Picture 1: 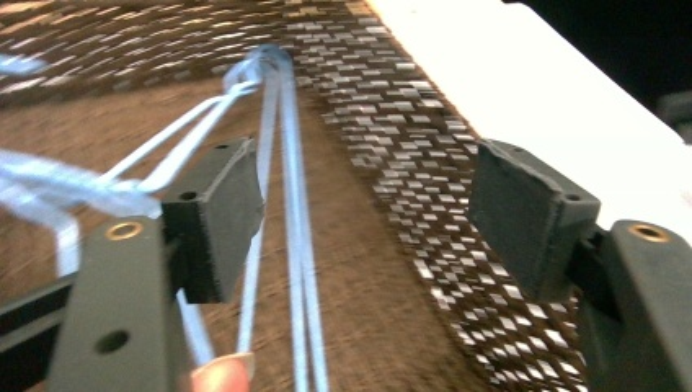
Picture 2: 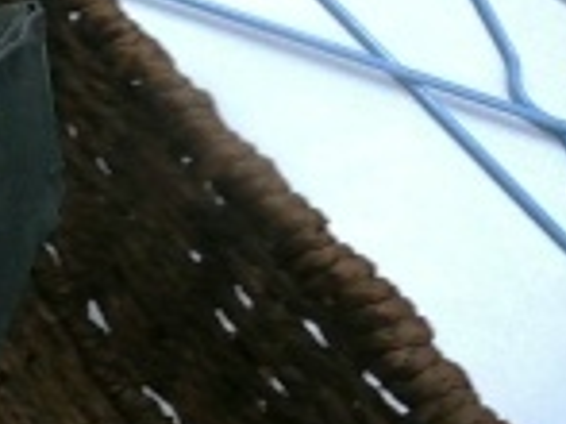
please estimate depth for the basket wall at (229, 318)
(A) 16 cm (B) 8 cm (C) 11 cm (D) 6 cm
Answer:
(A) 16 cm
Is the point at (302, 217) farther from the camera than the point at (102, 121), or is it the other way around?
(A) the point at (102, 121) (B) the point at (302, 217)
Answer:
(A) the point at (102, 121)
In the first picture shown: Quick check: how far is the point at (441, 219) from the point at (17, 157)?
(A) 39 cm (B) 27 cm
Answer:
(B) 27 cm
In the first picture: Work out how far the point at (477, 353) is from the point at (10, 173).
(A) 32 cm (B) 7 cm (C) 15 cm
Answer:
(A) 32 cm
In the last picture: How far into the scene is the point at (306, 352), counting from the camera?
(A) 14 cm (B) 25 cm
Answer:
(A) 14 cm
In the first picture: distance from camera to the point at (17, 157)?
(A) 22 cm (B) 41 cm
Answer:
(A) 22 cm
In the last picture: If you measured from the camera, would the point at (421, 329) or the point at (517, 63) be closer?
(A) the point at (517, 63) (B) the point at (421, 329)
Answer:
(B) the point at (421, 329)
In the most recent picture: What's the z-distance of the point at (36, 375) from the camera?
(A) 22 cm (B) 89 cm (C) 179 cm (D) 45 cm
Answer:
(A) 22 cm
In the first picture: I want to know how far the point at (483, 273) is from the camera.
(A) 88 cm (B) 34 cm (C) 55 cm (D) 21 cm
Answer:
(D) 21 cm
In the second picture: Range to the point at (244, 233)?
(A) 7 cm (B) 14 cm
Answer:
(B) 14 cm
